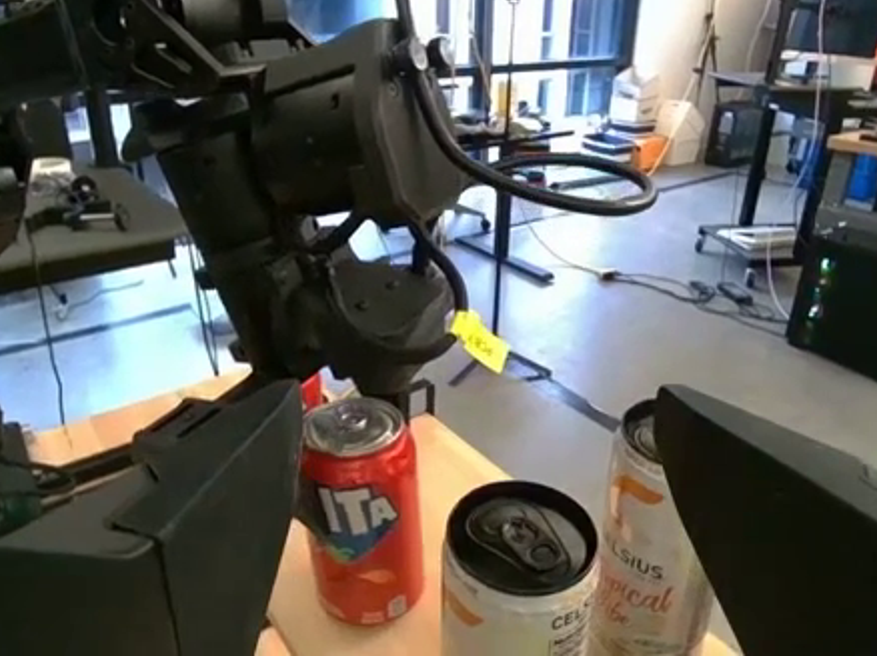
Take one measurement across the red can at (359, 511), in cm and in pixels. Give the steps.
Actual span ≈ 5.7 cm
Endpoints: (312, 515), (418, 508)
Apparent span = √((418 - 312)² + (515 - 508)²) = 106 px
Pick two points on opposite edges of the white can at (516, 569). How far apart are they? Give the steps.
Actual span ≈ 5.3 cm
Endpoints: (443, 568), (597, 571)
Apparent span = √((597 - 443)² + (571 - 568)²) = 154 px
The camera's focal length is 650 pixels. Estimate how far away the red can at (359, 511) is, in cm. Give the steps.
Depth = focal length · actual span / apparent span = 650 · 5.7 / 106 = 35.0 cm
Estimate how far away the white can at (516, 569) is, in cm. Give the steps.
Depth = focal length · actual span / apparent span = 650 · 5.3 / 154 = 22.4 cm
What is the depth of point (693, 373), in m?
2.605
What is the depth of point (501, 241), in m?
3.383
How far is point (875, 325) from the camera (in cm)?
252.9
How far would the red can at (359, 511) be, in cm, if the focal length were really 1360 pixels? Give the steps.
Depth = focal length · actual span / apparent span = 1360 · 5.7 / 106 = 73.1 cm
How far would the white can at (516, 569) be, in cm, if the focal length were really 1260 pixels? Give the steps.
Depth = focal length · actual span / apparent span = 1260 · 5.3 / 154 = 43.4 cm
